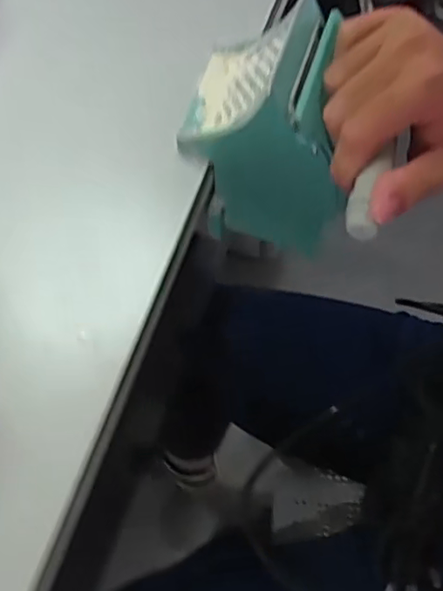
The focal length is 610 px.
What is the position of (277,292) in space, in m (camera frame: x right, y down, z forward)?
(0.069, 0.004, 0.727)

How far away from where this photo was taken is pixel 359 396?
639mm

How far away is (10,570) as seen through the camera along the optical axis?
0.336 m

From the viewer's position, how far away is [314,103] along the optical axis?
0.355m

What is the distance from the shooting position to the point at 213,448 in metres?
1.013

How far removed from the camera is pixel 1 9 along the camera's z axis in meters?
0.592

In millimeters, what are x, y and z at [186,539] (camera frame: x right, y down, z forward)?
(-67, 474, 1106)

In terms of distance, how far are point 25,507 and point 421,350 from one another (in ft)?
1.430

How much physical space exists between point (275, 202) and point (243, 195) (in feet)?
0.074

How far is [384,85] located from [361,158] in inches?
1.38

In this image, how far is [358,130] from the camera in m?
0.318

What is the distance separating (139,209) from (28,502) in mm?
592

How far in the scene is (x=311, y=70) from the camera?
36.0 cm

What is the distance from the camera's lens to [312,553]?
2.055 ft

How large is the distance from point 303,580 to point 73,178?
552 millimetres

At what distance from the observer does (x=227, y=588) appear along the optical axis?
0.610 meters

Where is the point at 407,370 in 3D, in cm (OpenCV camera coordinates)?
(19.9, 8.4, 62.9)

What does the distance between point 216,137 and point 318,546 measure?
46.0cm
